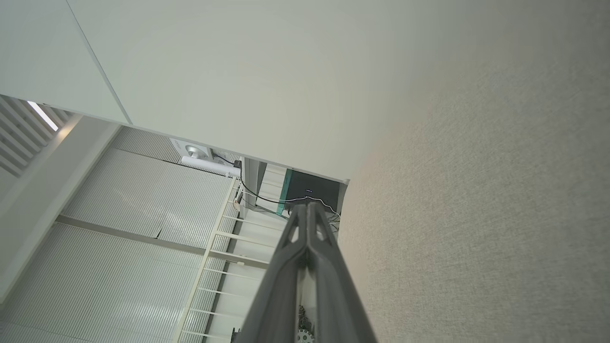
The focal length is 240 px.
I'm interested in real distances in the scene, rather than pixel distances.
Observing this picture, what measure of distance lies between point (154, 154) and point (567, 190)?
132.67 inches

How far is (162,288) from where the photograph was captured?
2.365 metres

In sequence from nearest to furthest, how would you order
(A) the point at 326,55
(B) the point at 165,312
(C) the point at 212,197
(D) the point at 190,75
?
(A) the point at 326,55
(D) the point at 190,75
(B) the point at 165,312
(C) the point at 212,197

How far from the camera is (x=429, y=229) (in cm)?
27.1

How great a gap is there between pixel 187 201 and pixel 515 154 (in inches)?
117.99

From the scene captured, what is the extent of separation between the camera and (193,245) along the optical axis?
256.1cm

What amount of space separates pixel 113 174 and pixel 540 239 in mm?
3517

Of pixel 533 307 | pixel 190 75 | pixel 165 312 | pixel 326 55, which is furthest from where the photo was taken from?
pixel 165 312

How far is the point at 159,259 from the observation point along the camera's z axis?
2469 mm

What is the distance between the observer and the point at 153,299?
2320 mm

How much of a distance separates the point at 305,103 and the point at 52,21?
83.4cm

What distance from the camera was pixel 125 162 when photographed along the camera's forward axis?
2700mm

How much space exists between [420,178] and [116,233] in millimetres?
3159

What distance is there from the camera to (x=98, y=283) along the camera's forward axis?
91.22 inches

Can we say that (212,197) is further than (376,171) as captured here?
Yes

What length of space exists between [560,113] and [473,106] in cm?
9.9

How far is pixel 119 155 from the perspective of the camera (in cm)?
266.2

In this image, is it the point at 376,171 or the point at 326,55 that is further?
the point at 326,55

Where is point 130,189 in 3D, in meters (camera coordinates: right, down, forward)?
(-2.050, -0.012, 2.724)

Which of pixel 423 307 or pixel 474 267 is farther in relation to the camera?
pixel 423 307

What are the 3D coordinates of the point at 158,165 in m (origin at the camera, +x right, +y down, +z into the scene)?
(-1.800, -0.312, 2.875)

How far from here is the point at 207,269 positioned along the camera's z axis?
8.005ft

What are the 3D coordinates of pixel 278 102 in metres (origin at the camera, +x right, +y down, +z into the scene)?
(-0.093, -0.310, 0.820)
